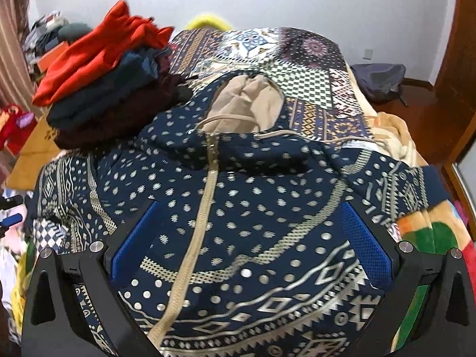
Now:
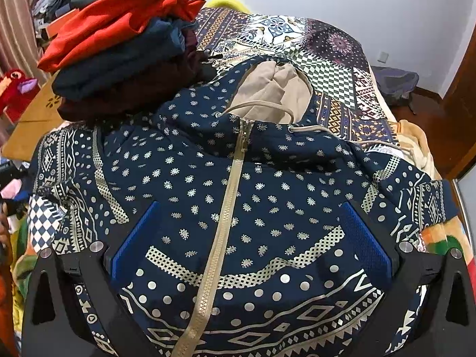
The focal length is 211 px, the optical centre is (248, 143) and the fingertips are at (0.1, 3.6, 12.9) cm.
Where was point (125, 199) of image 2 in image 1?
[114, 213]
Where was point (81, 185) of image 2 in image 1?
[79, 205]
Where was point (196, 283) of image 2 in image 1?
[171, 279]
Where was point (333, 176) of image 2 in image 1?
[305, 176]
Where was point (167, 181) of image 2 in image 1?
[150, 195]
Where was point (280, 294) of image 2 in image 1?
[241, 287]
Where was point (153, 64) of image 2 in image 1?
[132, 92]
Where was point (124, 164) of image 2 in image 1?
[114, 183]
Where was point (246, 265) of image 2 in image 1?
[216, 263]
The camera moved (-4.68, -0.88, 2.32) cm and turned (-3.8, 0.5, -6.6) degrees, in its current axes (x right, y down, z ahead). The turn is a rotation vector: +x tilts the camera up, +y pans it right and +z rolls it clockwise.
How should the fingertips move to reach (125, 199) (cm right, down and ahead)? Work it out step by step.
Match in image 1: (114, 213)
Lens distortion: too large to triangulate
Depth: about 22.7 cm
Right of the camera: about -15.6 cm
Down from the camera: about 7.1 cm
Offset = (right, down, depth) - fingertips = (-15.6, 7.1, 22.7) - (0.1, 3.6, 12.9) = (-15.7, 3.5, 9.8) cm
Between the fingers? no
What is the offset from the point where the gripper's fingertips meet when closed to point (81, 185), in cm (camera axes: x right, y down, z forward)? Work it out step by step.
Match in image 1: (79, 205)
Lens distortion: too large to triangulate
Depth: about 22.6 cm
Right of the camera: about -23.7 cm
Down from the camera: about 6.0 cm
Offset = (right, down, depth) - fingertips = (-23.7, 6.0, 22.6) - (0.1, 3.6, 12.9) = (-23.8, 2.4, 9.7) cm
Between the fingers? no
